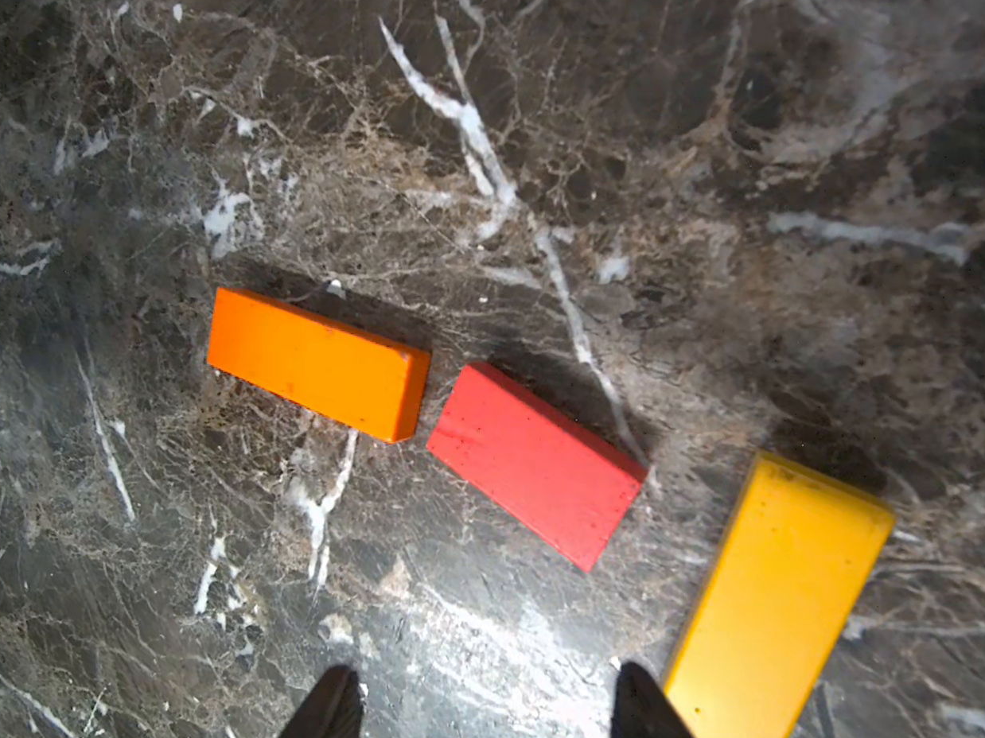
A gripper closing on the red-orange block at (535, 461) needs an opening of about 3 centimeters.
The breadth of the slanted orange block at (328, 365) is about 3 centimeters.
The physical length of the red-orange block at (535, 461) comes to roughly 6 centimeters.
